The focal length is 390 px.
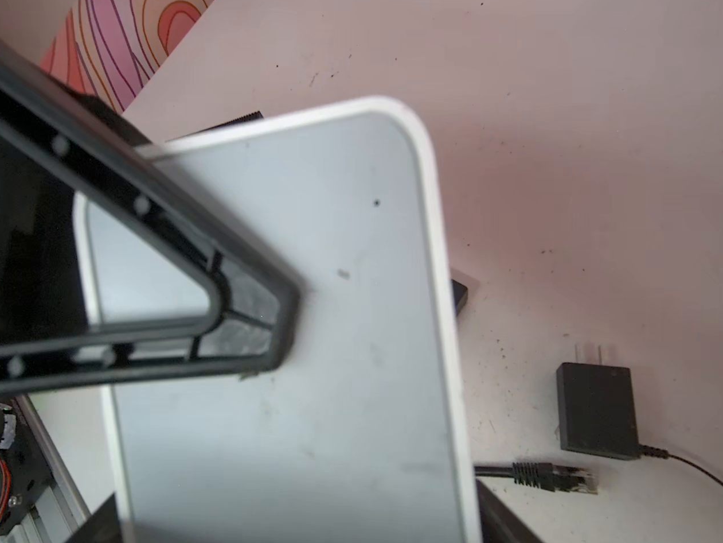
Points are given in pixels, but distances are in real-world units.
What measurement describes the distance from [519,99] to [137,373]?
1.370 feet

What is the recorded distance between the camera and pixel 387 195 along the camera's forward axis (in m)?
0.07

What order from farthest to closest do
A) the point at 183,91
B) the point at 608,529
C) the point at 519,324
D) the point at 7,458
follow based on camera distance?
the point at 183,91 → the point at 7,458 → the point at 519,324 → the point at 608,529

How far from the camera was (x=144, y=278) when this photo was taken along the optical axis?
0.07 m

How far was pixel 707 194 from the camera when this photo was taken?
325 millimetres

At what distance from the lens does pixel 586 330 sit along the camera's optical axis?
0.989 ft

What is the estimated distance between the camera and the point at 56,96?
5.9 cm

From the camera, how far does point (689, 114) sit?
1.164 ft

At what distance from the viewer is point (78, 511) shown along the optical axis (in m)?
0.32

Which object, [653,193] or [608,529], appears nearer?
[608,529]

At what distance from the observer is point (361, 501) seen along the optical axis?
0.232ft

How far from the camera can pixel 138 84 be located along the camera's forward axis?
0.63 meters

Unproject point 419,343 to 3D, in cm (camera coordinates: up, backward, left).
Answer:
(-1.2, -7.0, -1.0)

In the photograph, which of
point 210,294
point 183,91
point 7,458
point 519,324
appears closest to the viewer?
point 210,294

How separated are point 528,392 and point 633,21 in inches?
13.32

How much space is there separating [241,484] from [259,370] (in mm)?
22

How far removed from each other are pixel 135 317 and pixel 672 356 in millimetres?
326

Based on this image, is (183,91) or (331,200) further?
(183,91)

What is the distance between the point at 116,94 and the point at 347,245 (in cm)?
74.1

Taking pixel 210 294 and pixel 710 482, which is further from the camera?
pixel 710 482

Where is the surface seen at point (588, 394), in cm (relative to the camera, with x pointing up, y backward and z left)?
(-7.1, -26.2, -13.5)

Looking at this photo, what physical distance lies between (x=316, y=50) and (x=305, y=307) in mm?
521

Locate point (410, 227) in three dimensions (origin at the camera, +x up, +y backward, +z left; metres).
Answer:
(0.007, -0.069, -0.008)
